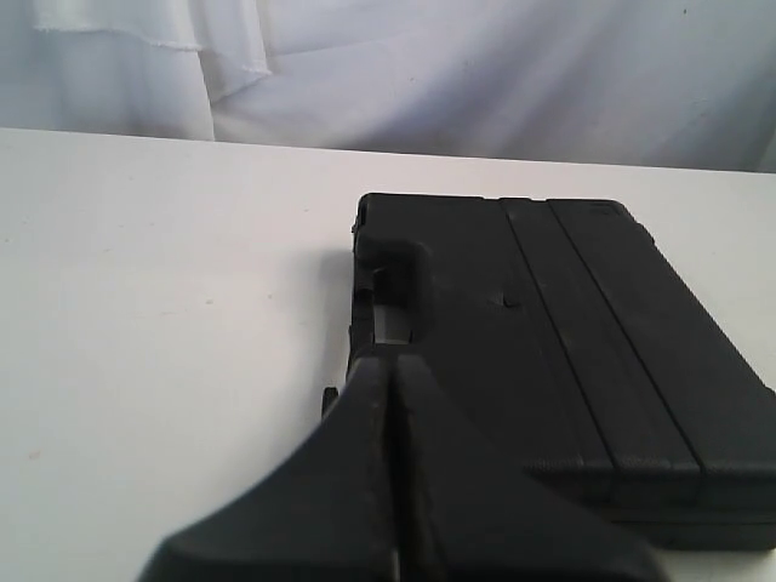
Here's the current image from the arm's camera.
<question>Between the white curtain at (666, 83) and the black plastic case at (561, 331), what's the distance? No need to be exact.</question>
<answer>66 centimetres</answer>
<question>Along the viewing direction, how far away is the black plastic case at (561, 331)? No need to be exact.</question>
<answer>34 centimetres</answer>
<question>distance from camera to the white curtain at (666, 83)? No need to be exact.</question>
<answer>85 centimetres</answer>
